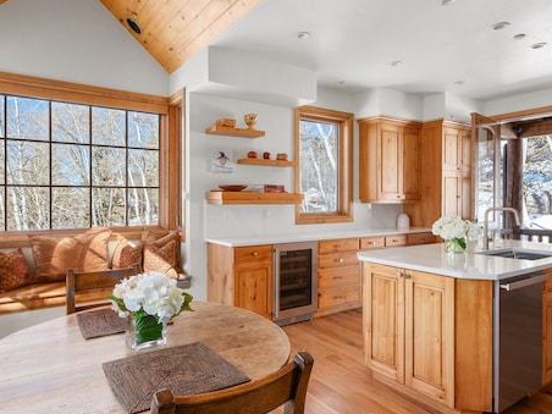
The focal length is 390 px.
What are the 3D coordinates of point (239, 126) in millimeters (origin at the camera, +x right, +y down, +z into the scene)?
(-401, -877, 4241)

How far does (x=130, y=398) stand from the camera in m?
1.02

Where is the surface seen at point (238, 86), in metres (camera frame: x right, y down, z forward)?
(-0.37, -1.17, 3.76)

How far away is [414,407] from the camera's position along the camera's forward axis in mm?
2442

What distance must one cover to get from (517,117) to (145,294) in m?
5.78

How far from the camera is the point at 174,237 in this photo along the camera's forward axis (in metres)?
3.92

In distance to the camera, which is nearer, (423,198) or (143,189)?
(143,189)

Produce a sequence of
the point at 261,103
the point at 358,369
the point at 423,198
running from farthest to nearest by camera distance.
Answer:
the point at 423,198, the point at 261,103, the point at 358,369

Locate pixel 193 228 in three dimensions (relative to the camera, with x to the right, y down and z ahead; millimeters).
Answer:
(-845, 225, 3903)

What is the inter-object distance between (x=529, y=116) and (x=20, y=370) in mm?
6164

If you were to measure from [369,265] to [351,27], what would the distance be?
6.67ft

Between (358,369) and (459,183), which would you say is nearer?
(358,369)

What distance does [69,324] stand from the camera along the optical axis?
5.24ft

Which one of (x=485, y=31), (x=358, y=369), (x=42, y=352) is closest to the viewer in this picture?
(x=42, y=352)

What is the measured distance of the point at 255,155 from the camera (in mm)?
4176

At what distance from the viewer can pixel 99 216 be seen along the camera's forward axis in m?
3.81

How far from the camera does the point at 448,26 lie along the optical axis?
344 cm

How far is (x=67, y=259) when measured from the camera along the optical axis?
3.40 meters

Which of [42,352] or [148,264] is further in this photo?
[148,264]

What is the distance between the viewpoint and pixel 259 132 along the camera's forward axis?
4102 mm

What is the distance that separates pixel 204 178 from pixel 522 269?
2799mm

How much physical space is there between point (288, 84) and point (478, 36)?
69.2 inches

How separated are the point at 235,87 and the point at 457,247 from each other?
2402 millimetres
